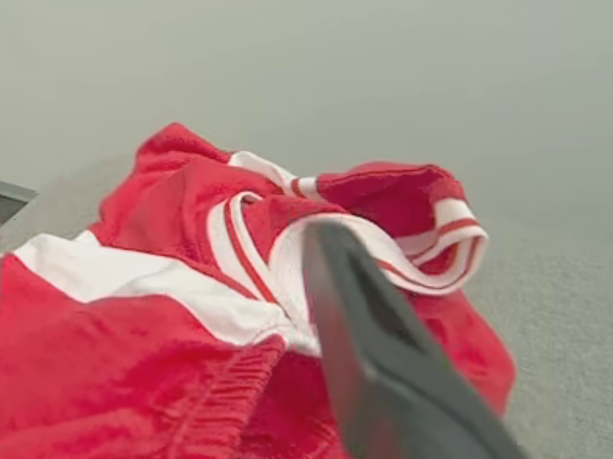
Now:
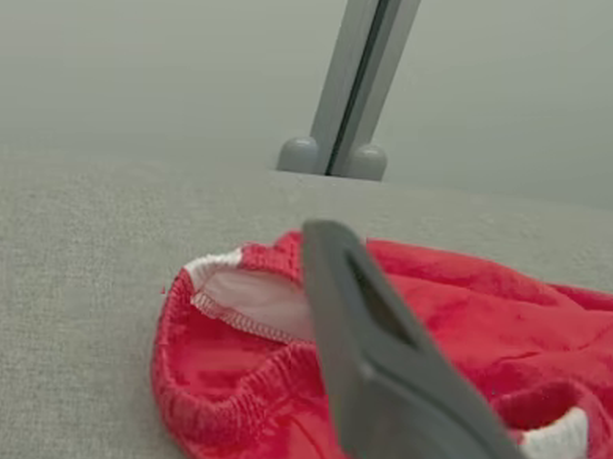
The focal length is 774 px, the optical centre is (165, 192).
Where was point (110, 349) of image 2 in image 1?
out of view
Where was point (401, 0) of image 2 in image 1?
out of view
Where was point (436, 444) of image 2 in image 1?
on the gripper
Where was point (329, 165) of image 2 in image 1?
out of view
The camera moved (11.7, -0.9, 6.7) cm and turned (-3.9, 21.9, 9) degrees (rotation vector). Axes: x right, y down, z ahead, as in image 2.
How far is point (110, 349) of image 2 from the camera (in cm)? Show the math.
In image 1: out of view, so can't triangulate
Estimated depth: about 30.1 cm
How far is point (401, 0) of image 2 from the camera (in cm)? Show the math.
In image 1: out of view, so can't triangulate
Estimated depth: about 72.9 cm
